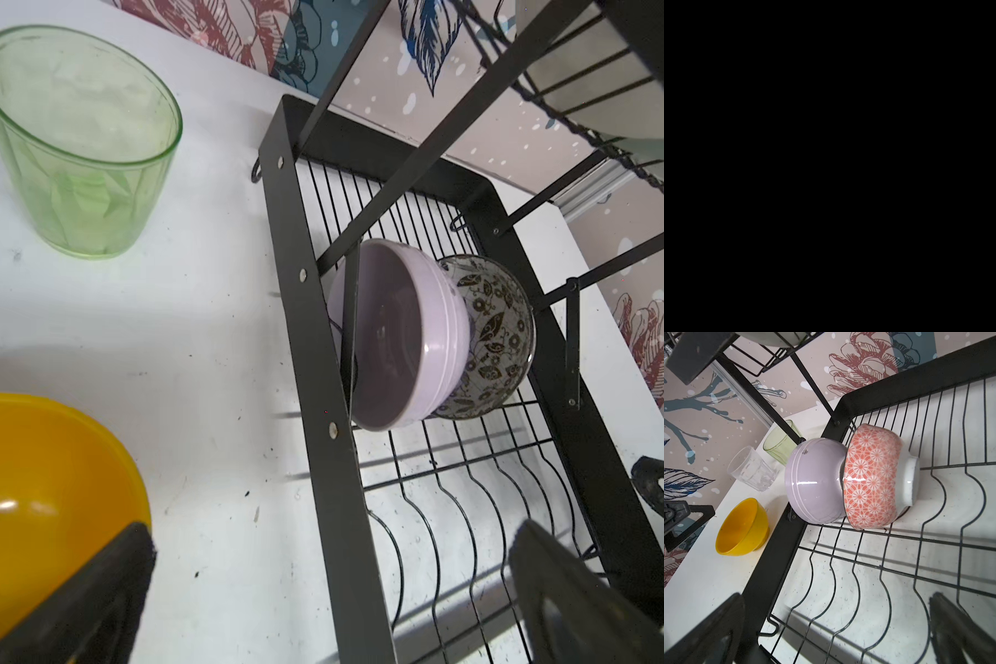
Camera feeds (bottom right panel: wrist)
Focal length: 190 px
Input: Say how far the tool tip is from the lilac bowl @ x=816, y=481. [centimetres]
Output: It's 13.9 cm.
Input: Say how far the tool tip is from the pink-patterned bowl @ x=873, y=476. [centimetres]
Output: It's 10.6 cm.
